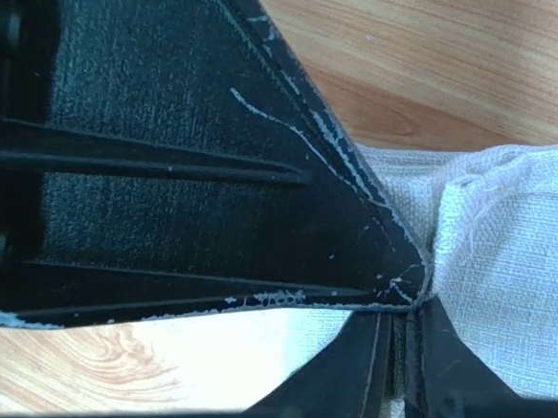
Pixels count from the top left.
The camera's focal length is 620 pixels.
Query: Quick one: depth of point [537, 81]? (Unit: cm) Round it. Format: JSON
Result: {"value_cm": 17}
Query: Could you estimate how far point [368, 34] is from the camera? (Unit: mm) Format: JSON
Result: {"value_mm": 186}
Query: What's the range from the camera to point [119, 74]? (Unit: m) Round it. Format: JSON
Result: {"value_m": 0.09}
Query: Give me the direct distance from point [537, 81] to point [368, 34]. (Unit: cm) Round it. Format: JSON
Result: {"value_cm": 5}
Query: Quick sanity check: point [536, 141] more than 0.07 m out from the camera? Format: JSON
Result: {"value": true}
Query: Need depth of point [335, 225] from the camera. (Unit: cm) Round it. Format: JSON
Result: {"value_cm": 11}
